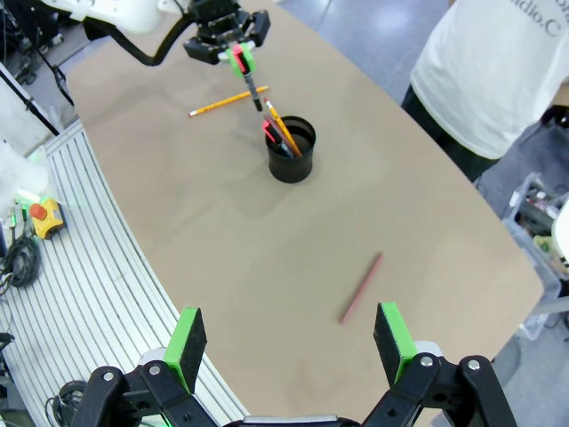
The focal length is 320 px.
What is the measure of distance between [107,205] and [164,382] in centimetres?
76.6

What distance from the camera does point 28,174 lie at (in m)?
0.669

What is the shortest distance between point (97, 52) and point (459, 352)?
114.3cm

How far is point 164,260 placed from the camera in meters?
0.556

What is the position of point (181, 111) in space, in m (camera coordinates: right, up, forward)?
(-0.224, 0.238, 0.650)

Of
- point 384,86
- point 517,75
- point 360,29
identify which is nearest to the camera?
point 517,75

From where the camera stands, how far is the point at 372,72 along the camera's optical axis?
1.872m

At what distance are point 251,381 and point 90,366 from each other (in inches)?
17.13

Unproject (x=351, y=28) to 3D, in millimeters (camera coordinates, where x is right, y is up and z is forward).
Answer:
(484, 1394, 2020)

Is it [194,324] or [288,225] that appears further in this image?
[288,225]

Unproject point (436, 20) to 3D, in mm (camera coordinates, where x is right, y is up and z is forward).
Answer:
(1247, 1652, 2091)

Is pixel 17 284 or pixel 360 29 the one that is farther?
pixel 360 29

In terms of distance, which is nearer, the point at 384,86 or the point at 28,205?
the point at 28,205

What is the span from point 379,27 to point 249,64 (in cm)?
220.4

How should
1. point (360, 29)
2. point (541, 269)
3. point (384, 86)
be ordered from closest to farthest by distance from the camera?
point (541, 269)
point (384, 86)
point (360, 29)

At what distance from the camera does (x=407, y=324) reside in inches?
20.20

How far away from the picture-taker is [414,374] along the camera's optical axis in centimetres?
8.6

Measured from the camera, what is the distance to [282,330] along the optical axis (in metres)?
0.517

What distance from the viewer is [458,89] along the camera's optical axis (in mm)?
633

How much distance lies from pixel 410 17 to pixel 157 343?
2.715m

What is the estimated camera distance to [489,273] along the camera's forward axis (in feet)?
1.749

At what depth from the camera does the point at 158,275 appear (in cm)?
54.7

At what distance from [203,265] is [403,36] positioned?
2280mm
